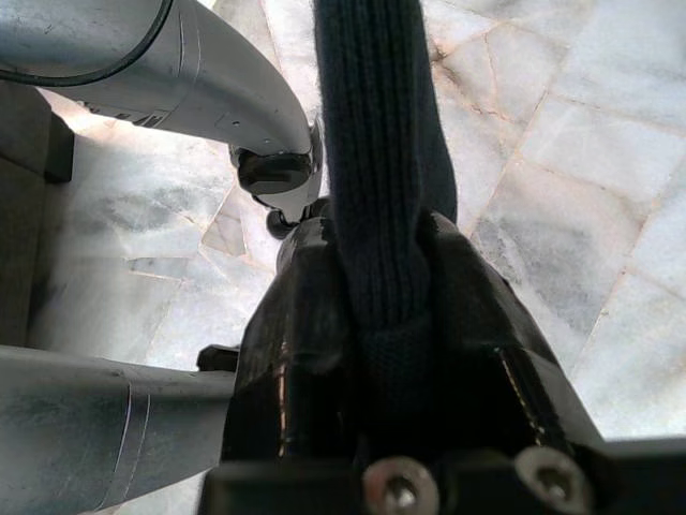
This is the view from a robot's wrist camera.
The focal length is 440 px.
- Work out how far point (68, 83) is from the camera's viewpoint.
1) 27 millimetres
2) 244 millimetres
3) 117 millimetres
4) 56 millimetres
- 2
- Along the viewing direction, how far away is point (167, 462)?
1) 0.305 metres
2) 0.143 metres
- 1
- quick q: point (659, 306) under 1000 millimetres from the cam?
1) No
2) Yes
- 2
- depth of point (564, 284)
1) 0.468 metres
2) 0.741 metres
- 2
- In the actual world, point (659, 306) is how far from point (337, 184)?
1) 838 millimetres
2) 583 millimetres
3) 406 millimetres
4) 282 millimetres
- 1
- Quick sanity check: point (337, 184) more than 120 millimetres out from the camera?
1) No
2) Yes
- 1
